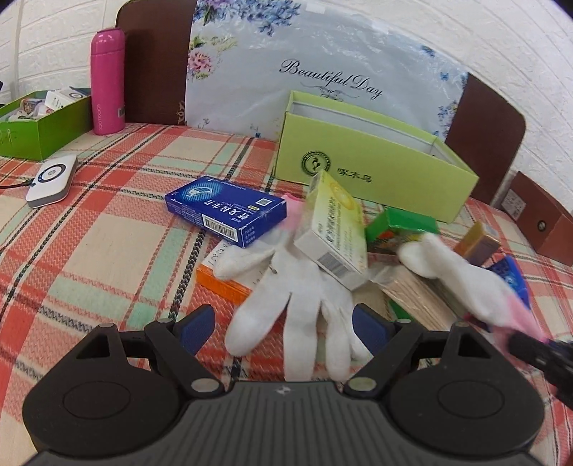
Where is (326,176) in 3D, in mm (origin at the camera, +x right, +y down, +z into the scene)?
(45, -68, 266)

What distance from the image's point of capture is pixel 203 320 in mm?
120

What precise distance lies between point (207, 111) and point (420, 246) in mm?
399

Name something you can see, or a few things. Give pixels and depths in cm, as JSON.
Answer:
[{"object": "pale yellow medicine box", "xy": [332, 229], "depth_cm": 20.7}, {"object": "blue medicine box", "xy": [225, 210], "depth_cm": 21.0}]

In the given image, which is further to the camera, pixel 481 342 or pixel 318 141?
pixel 318 141

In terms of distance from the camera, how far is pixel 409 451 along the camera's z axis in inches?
1.41

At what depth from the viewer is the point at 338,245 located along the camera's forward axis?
19.9 centimetres

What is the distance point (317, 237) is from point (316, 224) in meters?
0.010

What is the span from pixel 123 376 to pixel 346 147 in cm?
29.6

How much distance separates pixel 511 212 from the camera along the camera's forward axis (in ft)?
1.504

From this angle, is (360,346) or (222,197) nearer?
(360,346)

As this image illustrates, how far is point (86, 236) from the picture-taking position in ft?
0.647

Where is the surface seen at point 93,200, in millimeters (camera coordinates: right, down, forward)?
(-204, -46, 231)

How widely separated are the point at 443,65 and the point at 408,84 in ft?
0.276

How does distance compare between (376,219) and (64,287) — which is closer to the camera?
(64,287)

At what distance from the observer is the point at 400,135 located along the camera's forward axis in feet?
1.338

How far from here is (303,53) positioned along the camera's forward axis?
33.9 centimetres

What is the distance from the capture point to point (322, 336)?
7.30 inches
